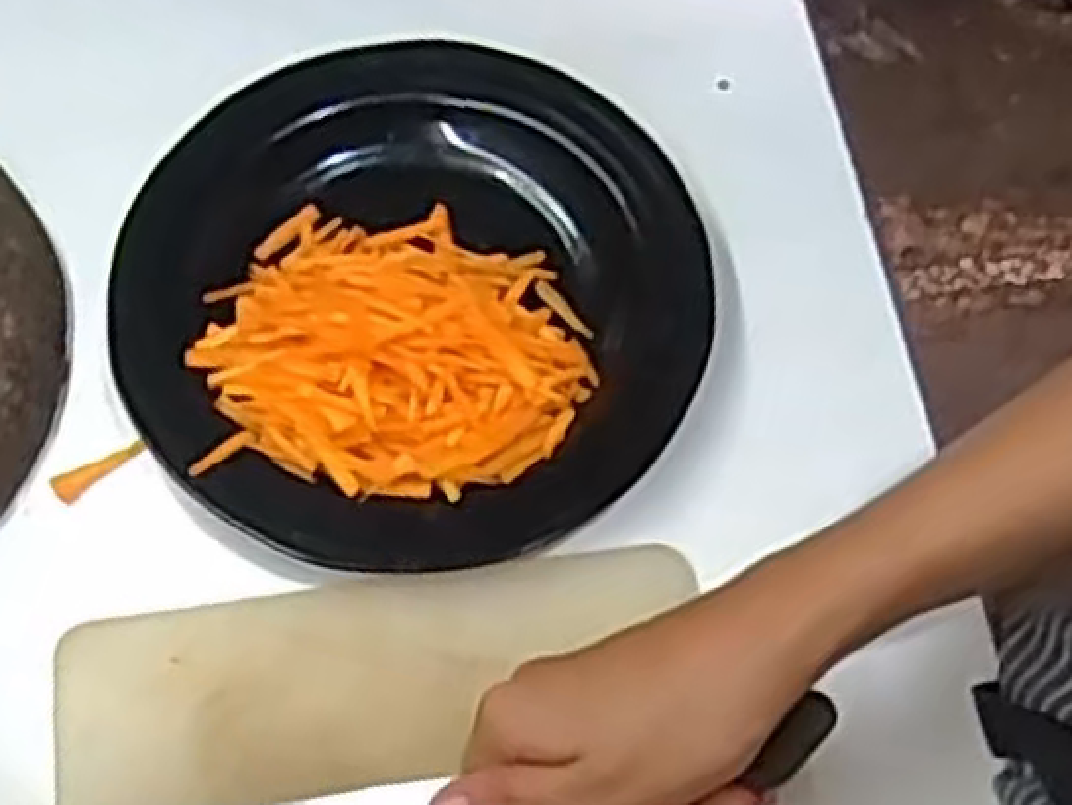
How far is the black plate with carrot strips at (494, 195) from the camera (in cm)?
55.9
